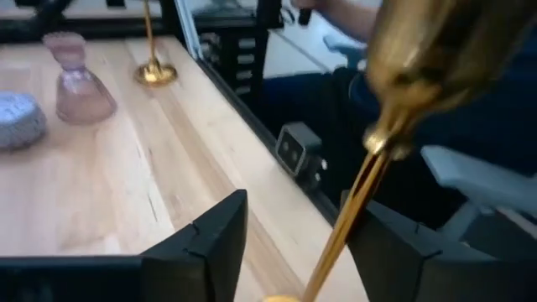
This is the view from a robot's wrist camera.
The stem at pixel (x=348, y=219) sits 1.1 inches from the gripper's fingertips.
